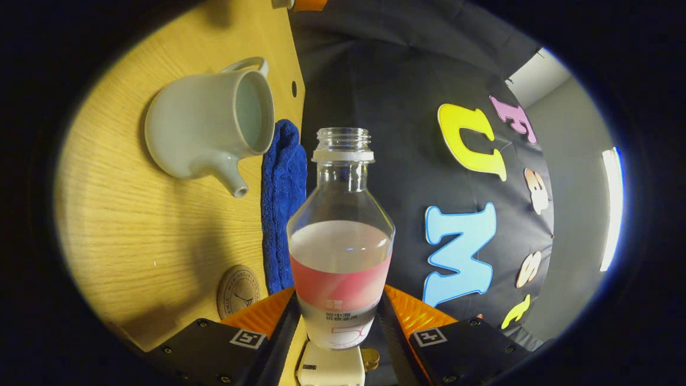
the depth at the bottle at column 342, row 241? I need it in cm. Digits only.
7.5
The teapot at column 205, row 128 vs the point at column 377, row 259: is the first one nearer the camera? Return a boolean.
true
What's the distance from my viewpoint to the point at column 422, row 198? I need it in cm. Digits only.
48.2
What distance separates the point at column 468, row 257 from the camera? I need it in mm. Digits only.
441
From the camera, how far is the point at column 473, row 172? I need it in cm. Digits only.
50.2
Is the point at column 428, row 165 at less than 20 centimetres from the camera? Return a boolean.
false
